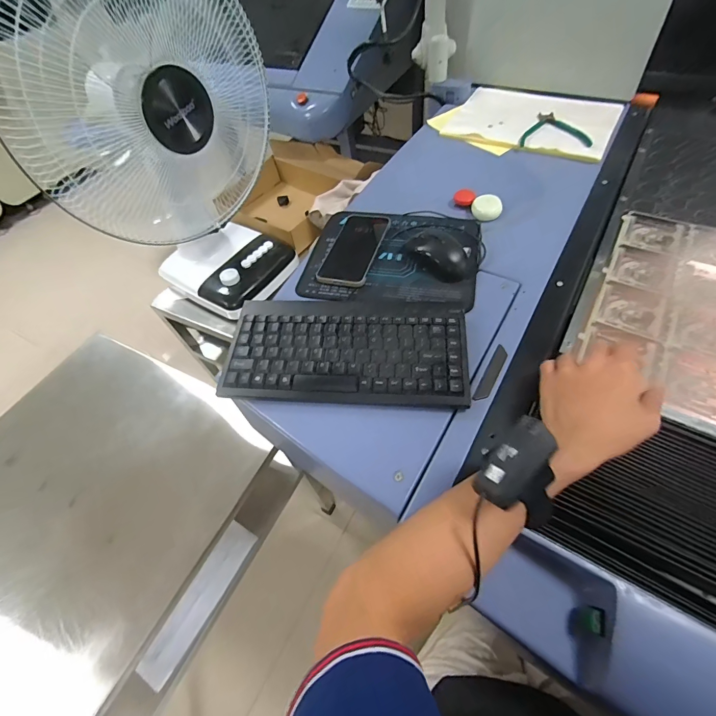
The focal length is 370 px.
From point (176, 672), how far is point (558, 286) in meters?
0.945

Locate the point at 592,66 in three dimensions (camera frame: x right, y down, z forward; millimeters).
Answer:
(483, -600, 756)

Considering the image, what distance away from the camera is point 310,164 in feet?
4.233

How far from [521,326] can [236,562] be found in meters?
0.736

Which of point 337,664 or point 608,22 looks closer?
point 337,664

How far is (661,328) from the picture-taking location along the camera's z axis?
0.451 metres

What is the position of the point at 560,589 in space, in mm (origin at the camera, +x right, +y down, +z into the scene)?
(189, 216, 342)

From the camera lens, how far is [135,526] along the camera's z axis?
2.117 feet

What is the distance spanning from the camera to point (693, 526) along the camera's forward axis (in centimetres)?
33.9

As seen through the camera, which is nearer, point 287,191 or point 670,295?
point 670,295

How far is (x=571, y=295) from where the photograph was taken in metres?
0.496

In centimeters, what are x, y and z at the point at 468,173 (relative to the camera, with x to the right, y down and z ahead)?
(22.2, -37.1, 73.8)

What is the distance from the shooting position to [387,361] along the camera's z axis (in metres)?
0.437

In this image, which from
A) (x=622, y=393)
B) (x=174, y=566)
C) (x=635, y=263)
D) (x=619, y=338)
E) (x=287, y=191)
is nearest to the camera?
(x=622, y=393)

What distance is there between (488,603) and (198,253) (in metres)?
0.956

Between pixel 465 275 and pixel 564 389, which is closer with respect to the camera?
pixel 564 389

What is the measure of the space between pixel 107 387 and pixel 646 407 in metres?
0.989

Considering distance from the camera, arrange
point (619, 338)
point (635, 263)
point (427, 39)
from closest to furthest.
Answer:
point (619, 338)
point (635, 263)
point (427, 39)

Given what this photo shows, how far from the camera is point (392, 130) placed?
2242 mm

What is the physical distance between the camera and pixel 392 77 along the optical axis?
143.3 centimetres

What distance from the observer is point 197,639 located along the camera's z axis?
715 millimetres

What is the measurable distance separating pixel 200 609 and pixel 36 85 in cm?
95.0

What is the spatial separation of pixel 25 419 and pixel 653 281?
118.7 cm
